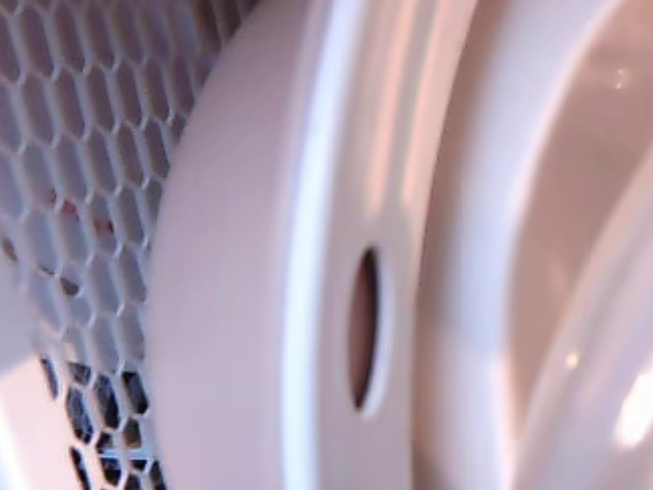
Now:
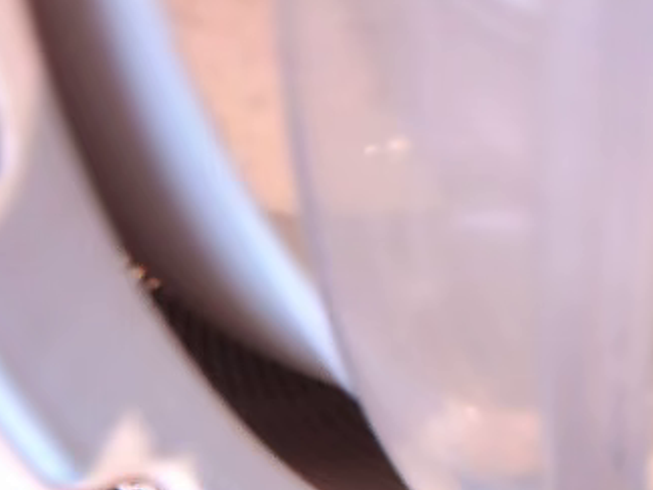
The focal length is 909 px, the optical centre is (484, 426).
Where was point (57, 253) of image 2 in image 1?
[373, 478]
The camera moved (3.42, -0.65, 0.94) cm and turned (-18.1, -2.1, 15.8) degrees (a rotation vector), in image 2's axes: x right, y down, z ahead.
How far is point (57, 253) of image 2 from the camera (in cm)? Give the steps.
Match in image 1: (373, 478)
Lens distortion: small
Without the rotation = (373, 478) rotated by (18.1, 2.1, -15.8) degrees = (382, 214)
Disparity in x = 382 - 57 = 325 px
Pixels from centre = 382 - 484 = -102 px
Depth = (focal length * move right - pixels from centre * move ahead) / disparity = (909 * 3.42 - (-102) * 0.94) / 325 = (3108.78 - (-95.88)) / 325 = 3204.66 / 325 = 9.9 cm
